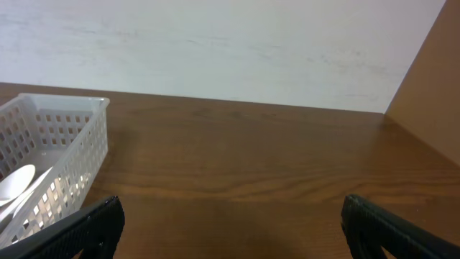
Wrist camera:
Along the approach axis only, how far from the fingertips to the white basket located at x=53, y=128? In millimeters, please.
247

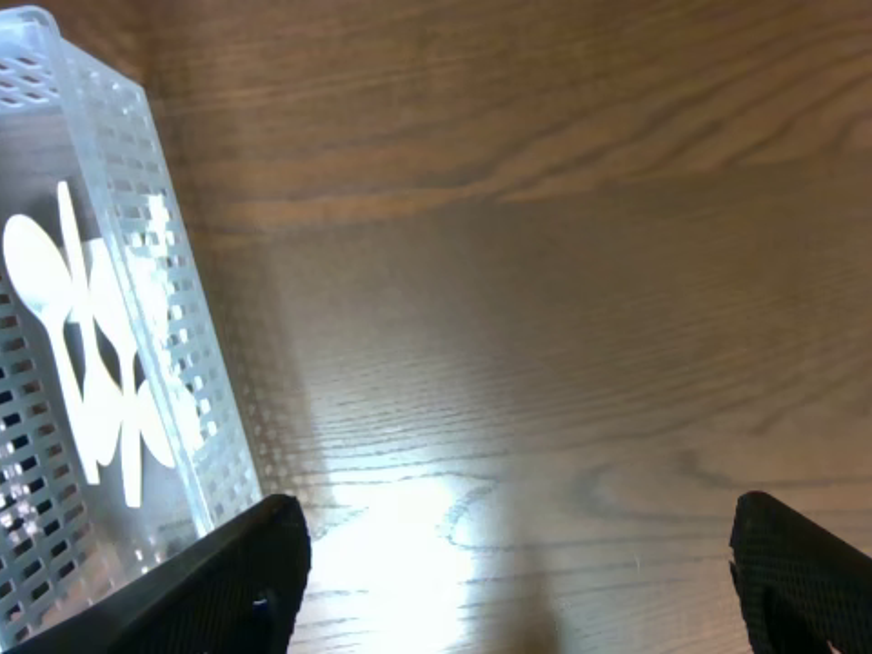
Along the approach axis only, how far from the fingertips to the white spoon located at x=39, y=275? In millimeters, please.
245

